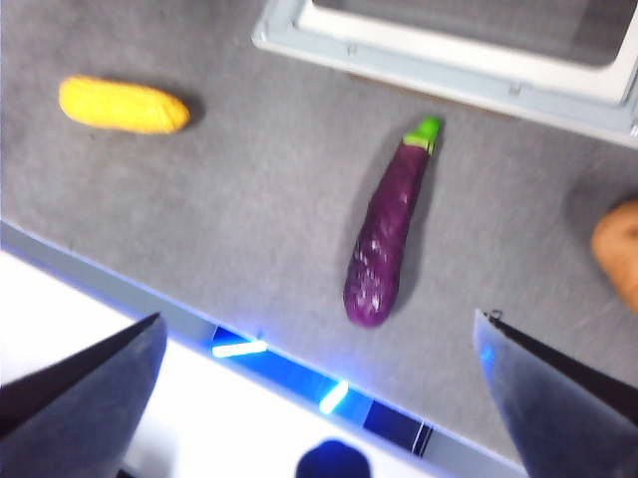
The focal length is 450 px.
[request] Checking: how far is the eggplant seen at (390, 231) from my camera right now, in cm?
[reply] 32.9 cm
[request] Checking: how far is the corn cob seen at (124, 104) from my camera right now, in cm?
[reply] 39.6 cm
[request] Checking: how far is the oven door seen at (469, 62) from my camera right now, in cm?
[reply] 31.5 cm
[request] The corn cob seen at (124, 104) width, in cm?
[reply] 4.2 cm
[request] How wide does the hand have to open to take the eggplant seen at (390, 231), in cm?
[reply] 3.3 cm
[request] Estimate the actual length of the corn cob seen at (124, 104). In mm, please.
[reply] 129 mm
